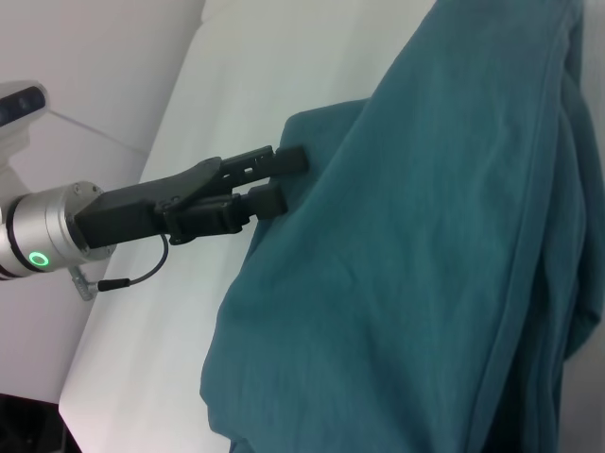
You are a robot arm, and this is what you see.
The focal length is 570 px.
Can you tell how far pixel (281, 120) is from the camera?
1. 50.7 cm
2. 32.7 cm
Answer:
1
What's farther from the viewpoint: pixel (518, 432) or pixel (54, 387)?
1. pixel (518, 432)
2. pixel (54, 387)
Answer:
2
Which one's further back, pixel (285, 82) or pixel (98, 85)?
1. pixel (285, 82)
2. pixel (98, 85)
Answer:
2
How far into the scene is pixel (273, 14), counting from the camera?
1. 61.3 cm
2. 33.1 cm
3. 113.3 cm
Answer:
1
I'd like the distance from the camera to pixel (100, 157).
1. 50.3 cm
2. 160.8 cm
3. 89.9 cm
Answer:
3
